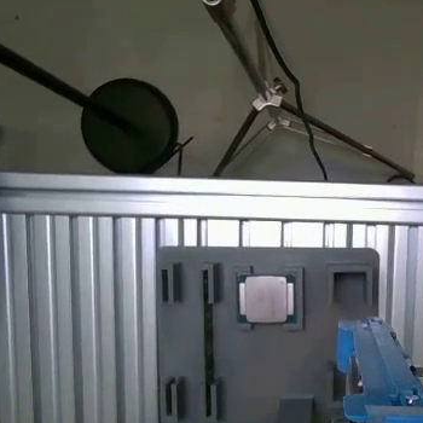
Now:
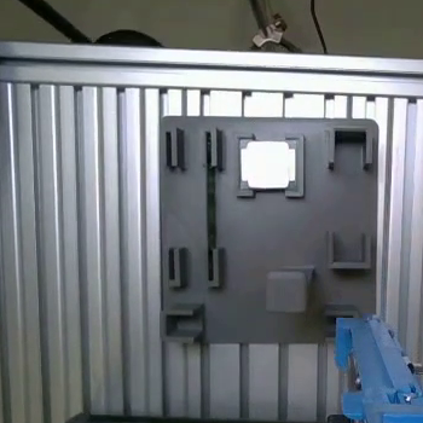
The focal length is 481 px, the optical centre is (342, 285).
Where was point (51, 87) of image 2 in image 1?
[46, 217]
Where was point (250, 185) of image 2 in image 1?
[248, 319]
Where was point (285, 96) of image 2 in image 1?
[284, 223]
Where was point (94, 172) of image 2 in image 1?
[90, 301]
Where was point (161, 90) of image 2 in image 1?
[157, 219]
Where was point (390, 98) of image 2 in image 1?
[391, 225]
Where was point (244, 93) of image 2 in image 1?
[241, 222]
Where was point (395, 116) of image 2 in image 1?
[396, 244]
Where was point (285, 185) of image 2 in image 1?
[284, 319]
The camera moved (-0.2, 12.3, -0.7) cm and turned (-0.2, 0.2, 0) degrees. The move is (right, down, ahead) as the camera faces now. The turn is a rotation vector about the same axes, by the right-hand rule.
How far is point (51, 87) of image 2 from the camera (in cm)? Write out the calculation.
In image 1: (46, 217)
Lens distortion: too large to triangulate
Depth by eye ~ 45.0 cm
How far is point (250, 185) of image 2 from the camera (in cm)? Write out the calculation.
In image 1: (248, 319)
Lens distortion: small
Corrected for the turn = (248, 319) rotated by (0.2, -0.2, 0) degrees = (246, 317)
Parallax in y = 317 - 185 = 132 px
Pixels from centre = 317 - 285 = 32 px
Depth = (focal length * move down - pixels from centre * move ahead) / parallax = (481 * 12.3 - 32 * (-0.7)) / 132 = (5916.3 - (-22.4)) / 132 = 5938.7 / 132 = 45.0 cm
